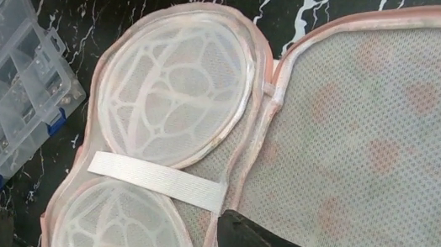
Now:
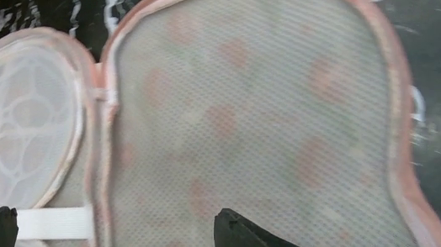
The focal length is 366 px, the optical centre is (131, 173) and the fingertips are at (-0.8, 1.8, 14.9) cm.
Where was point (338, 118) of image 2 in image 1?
out of view
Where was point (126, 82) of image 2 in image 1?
[296, 87]
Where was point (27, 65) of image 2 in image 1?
[202, 36]
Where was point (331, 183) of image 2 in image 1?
out of view
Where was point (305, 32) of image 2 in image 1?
out of view
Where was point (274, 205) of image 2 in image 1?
out of view
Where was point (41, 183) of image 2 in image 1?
[185, 148]
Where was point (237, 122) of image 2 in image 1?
[398, 162]
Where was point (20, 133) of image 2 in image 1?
[172, 95]
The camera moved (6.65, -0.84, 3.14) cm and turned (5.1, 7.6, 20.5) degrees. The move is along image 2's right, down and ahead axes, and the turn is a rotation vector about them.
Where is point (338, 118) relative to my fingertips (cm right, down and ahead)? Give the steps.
Same point in image 1: out of view, so can't triangulate
Estimated depth: about 20.2 cm
Right of the camera = (x - centre x) * depth / focal length = (338 - 131) * 20.2 / 366 = 11.4 cm
Down from the camera = (y - centre y) * depth / focal length = (118 - 173) * 20.2 / 366 = -3.0 cm
From the fingertips = (right, down, depth) - fingertips = (11.4, -3.0, 20.2) - (-0.8, 1.8, 14.9) = (12.2, -4.8, 5.3) cm
Would the fingertips close on that exact spot? no
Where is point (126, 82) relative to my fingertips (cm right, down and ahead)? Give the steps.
Same point in image 1: (296, 87)
Lens distortion: small
Without the rotation = (296, 87) rotated by (-5.1, -7.6, -20.5) degrees = (207, 83)
Shift in x = 207 - 126 = 81 px
Pixels from centre = 207 - 131 = 76 px
Depth = (focal length * move right - pixels from centre * move ahead) / shift = (366 * 6.65 - 76 * 3.14) / 81 = (2433.9 - 238.64) / 81 = 2195.26 / 81 = 27.1 cm
Right of the camera = (x - centre x) * depth / focal length = (126 - 131) * 27.1 / 366 = -0.4 cm
Down from the camera = (y - centre y) * depth / focal length = (82 - 173) * 27.1 / 366 = -6.7 cm
From the fingertips = (right, down, depth) - fingertips = (-0.4, -6.7, 27.1) - (-0.8, 1.8, 14.9) = (0.4, -8.5, 12.2) cm
Would the fingertips close on that exact spot? no
